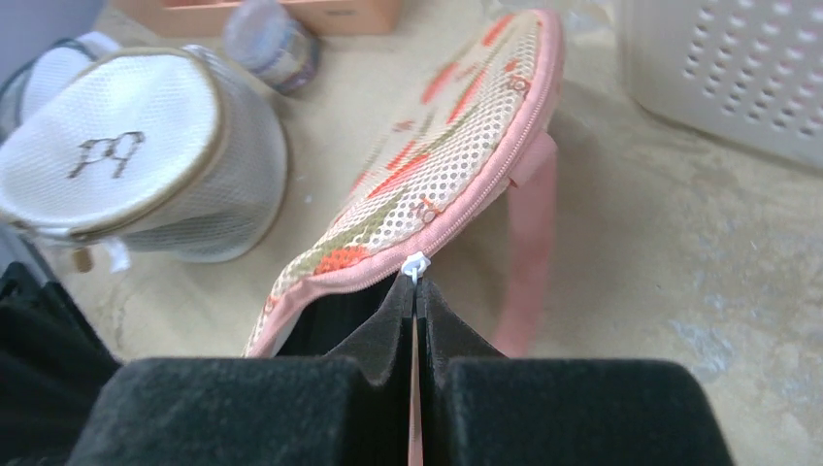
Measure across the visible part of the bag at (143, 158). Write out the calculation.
True size ≈ 15.1 cm
Edge pixels: (143, 49), (143, 250)
Size in the image = 250 - 49 = 201 px
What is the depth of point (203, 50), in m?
0.320
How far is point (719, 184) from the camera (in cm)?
22.2
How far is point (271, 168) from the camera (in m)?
0.327
